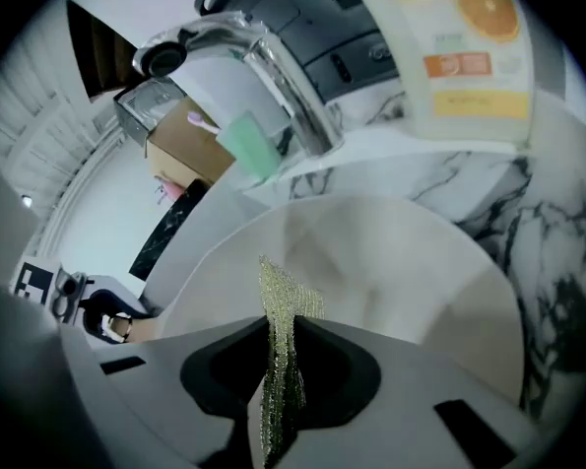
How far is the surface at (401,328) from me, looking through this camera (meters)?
Somewhere near 0.110 meters.
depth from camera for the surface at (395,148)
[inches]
About 4.0 inches.
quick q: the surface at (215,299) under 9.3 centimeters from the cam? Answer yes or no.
No
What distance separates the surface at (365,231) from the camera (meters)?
That's 0.151 meters.
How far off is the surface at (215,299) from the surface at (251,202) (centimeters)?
About 18.0 centimeters.
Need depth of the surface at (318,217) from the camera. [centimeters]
Maybe 17.8 centimeters.
